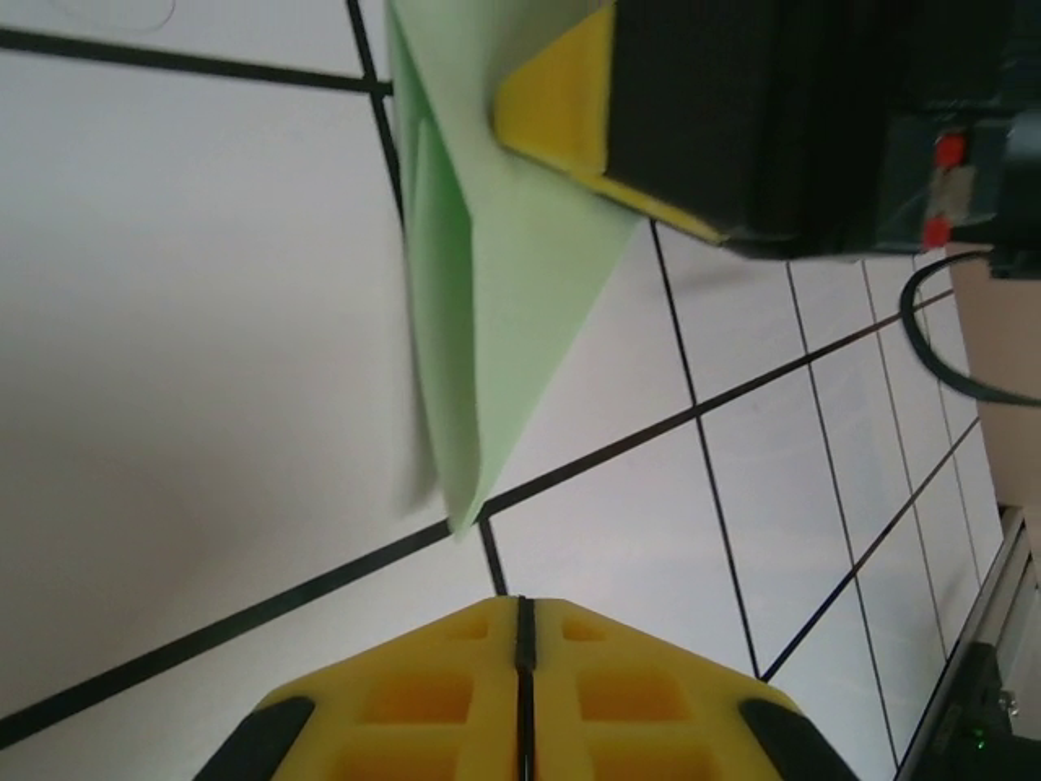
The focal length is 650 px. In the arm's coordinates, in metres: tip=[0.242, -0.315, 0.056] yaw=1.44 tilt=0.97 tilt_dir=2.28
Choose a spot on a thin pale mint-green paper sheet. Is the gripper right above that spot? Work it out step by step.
Thin pale mint-green paper sheet: pixel (514, 251)
Where the gripper would land: (358, 601)
Offset right in the picture ≈ 0.039 m
Offset up in the picture ≈ 0.085 m
Picture right, in the arm's axes = (cos(yaw), sin(yaw)) = (cos(1.44), sin(1.44)) = (0.130, 0.991)
Picture up, in the arm's axes = (-sin(yaw), cos(yaw)) = (-0.991, 0.130)
Move = offset right × picture right + offset up × picture up = 0.039 × (0.130, 0.991) + 0.085 × (-0.991, 0.130) = (-0.079, 0.050) m
New position = tip + move = (0.242, -0.315) + (-0.079, 0.050) = (0.163, -0.265) m
Length of the move = √((-0.079)² + 0.050²) = 0.093 m
Lined up (within 0.02 m)? 0.093 ≥ 0.02, so no
